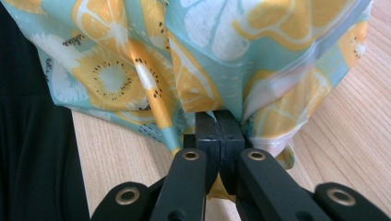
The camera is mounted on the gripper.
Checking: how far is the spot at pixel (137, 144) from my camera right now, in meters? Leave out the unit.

0.124

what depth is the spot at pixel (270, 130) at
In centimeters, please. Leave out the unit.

8.2

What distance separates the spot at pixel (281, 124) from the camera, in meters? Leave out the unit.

0.087

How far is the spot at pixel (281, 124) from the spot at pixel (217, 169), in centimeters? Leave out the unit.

3.4

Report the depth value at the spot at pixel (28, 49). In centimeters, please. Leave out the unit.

23.8

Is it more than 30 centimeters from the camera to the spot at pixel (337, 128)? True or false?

false

